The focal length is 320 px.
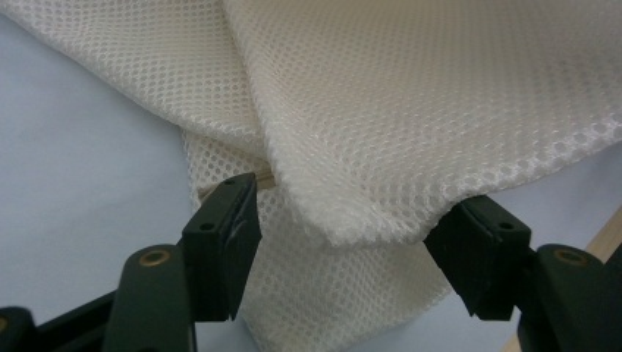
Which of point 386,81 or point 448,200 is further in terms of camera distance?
point 386,81

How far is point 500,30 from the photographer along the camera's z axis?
0.114 m

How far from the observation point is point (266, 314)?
0.111 meters

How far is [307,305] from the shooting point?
11.7 centimetres

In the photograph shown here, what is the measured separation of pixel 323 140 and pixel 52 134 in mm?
128

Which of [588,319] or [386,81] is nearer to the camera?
[588,319]

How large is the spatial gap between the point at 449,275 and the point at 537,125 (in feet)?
0.156

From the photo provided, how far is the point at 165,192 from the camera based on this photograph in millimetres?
147

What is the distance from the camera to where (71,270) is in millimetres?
127

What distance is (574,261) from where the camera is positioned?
0.064 meters

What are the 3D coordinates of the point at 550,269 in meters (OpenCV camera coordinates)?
(0.047, 0.018, 0.062)

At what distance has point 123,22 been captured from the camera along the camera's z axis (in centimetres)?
16.6

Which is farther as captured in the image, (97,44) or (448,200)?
(97,44)

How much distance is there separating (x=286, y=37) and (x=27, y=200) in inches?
5.40

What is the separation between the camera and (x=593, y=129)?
0.081 m

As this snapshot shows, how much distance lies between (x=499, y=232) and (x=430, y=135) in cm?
4.0

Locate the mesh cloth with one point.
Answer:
[411,119]

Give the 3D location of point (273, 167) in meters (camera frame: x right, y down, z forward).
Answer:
(-0.011, -0.003, 0.097)
